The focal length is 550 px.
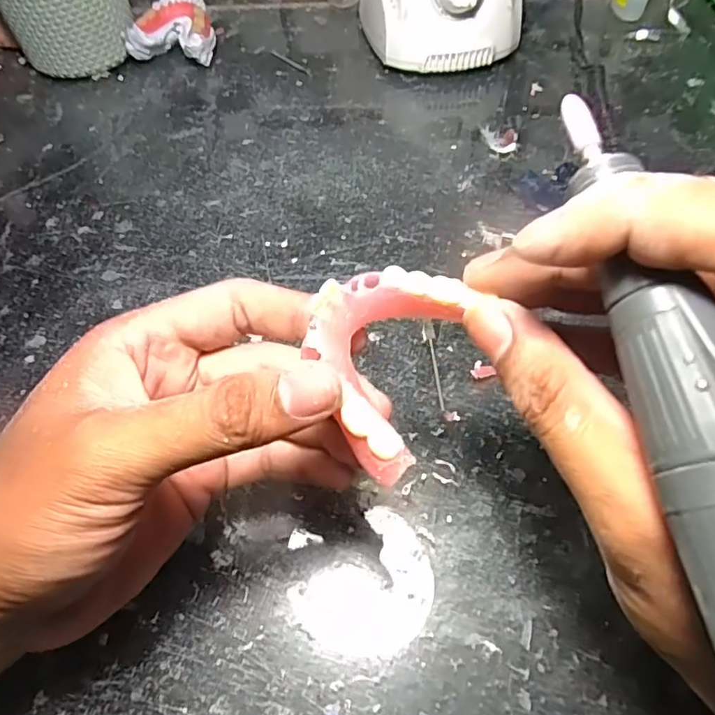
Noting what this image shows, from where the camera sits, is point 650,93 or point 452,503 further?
point 650,93

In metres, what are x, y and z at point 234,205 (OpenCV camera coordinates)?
(-0.076, -0.094, 0.335)

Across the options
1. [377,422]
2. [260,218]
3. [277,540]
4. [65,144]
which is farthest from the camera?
[65,144]

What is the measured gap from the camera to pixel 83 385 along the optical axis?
0.158m

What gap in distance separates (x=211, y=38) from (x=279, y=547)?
37.7cm

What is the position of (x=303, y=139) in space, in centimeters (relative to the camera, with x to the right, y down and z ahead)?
(-3.7, -14.7, 36.9)

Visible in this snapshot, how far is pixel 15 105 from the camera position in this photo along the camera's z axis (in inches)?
15.79

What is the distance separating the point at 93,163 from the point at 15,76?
0.469 feet

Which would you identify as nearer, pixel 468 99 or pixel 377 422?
pixel 377 422

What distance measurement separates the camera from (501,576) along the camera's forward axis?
0.717 ft

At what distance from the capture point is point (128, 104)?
0.396m

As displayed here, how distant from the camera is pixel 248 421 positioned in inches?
5.72

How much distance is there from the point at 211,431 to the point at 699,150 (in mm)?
358

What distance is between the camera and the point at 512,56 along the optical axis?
1.347 ft

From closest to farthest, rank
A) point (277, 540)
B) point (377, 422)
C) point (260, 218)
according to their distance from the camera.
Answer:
point (377, 422) < point (277, 540) < point (260, 218)

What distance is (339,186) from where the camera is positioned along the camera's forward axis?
344 mm

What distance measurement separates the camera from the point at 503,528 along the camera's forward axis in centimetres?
22.7

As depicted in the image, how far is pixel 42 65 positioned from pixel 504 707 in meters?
0.498

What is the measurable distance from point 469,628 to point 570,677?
0.037 m

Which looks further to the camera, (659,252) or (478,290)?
(478,290)

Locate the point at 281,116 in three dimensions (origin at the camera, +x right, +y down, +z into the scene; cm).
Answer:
(-5.3, -16.9, 38.3)

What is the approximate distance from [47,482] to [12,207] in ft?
0.911

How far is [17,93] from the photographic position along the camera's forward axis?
408 mm
